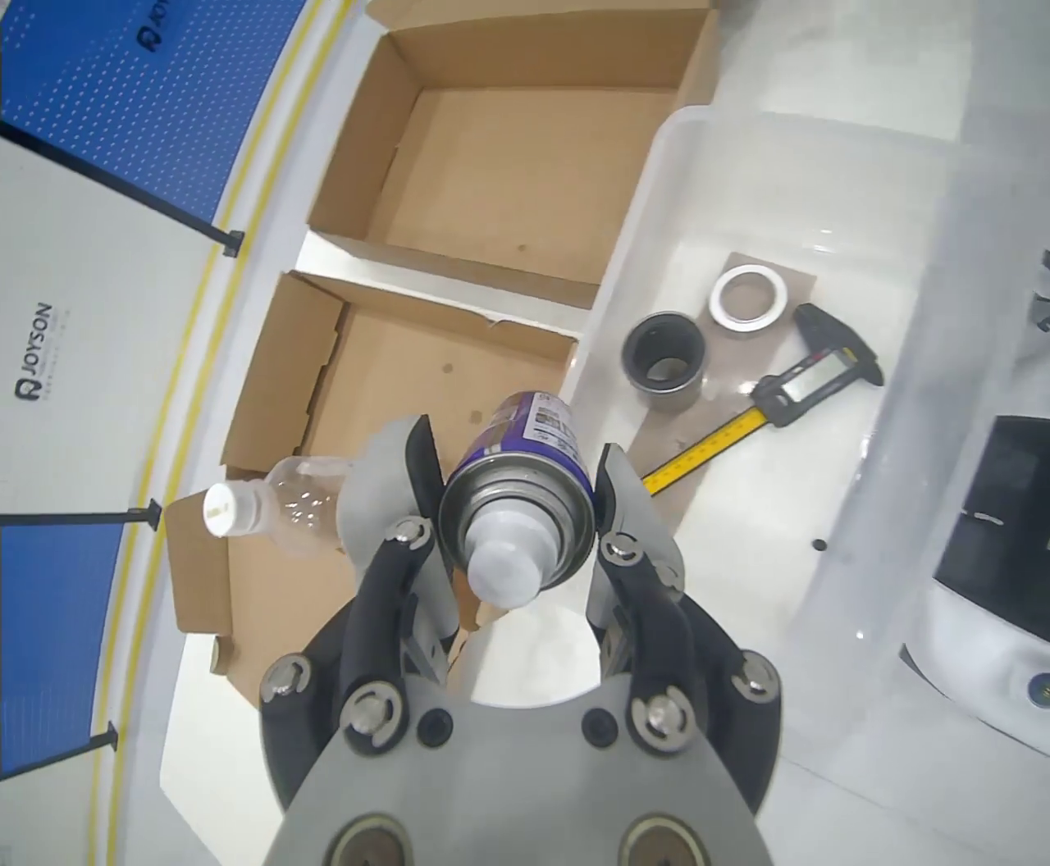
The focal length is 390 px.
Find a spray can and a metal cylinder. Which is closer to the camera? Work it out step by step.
Spray can: pixel (515, 518), depth ≈ 9.9 cm
Metal cylinder: pixel (665, 347), depth ≈ 25.1 cm
Compare the depths: 9.9 < 25.1
Closer: spray can
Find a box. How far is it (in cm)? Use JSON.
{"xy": [490, 152], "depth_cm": 37.6}
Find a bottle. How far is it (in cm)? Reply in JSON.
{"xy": [289, 506], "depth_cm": 23.1}
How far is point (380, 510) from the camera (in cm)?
10.8
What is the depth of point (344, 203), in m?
0.394
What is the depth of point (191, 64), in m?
1.514
